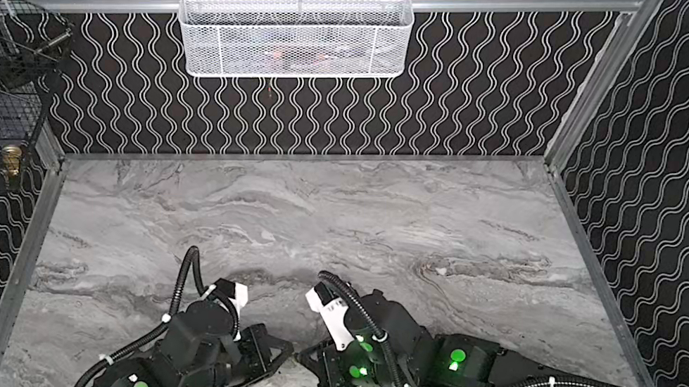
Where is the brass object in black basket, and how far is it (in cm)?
(11, 152), 82.4 cm
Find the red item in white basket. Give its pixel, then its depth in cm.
(279, 53), 97.3 cm
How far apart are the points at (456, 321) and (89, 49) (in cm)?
88.5
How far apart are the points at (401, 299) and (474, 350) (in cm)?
43.9
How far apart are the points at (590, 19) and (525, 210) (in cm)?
39.2
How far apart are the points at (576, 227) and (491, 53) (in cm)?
43.5
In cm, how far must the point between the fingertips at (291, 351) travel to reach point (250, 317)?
21.9
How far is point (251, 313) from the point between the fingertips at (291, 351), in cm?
22.1
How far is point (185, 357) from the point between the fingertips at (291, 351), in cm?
22.7
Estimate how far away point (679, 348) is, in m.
0.87
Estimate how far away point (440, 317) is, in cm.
97.1
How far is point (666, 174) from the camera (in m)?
0.90
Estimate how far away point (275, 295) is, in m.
1.00
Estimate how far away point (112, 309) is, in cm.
97.8
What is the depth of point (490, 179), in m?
1.19
